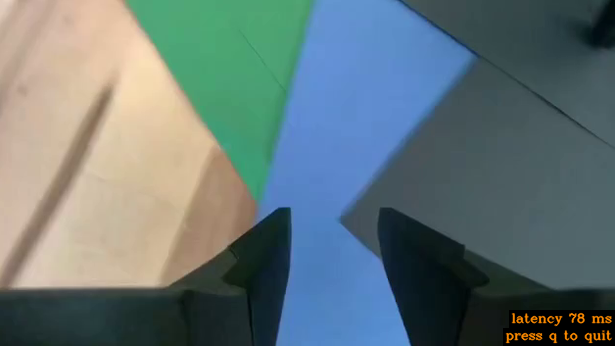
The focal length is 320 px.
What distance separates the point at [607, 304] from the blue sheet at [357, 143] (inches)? 4.6 in
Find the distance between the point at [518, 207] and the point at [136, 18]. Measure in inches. 7.9 in
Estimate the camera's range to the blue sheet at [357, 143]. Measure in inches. 5.8 in
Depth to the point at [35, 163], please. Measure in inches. 4.7 in
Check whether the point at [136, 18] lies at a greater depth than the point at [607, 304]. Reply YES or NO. YES
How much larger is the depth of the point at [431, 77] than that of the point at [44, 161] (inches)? 1.5 in
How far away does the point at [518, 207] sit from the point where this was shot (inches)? 6.6 in
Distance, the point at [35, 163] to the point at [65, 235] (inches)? 1.2 in
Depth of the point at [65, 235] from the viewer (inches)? 4.7 in
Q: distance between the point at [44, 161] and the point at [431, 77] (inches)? 6.7 in
